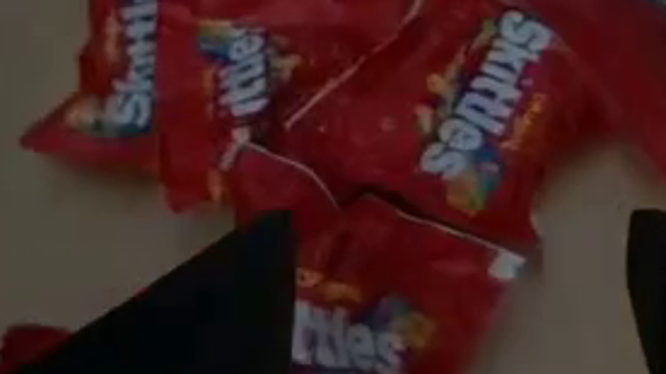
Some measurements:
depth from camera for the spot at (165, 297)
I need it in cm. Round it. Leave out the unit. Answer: 8
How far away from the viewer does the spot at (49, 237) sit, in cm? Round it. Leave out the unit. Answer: 23
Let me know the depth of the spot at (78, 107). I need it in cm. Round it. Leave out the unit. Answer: 23
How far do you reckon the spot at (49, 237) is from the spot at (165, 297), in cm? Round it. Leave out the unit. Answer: 16
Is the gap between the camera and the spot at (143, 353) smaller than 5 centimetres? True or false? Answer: false
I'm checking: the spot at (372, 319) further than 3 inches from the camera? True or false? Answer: true
